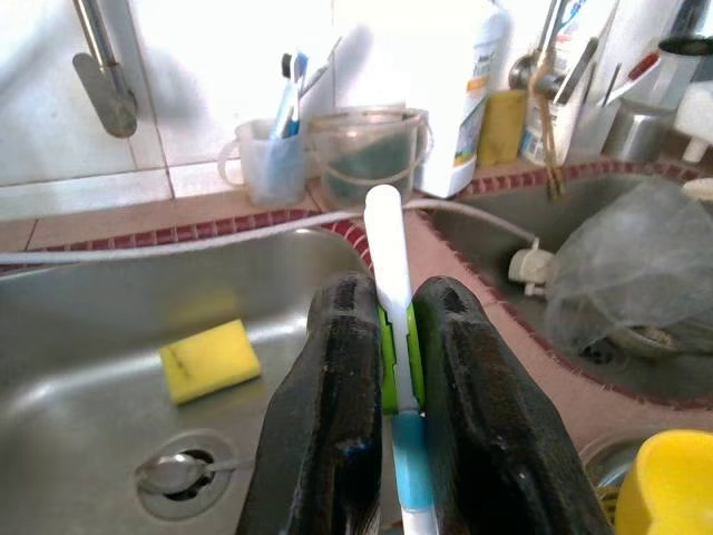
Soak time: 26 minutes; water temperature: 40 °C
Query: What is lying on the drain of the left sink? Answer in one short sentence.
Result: A metal spoon is lying on the drain.
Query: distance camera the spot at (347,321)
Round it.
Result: 8 cm.
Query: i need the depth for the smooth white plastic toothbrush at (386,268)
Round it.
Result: 9 cm.
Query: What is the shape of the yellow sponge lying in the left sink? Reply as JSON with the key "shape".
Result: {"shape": "rectangular"}
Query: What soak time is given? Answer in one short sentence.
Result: The soak time is 26 minutes.
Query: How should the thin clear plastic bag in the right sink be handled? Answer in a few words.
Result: Grip lightly and lift slowly
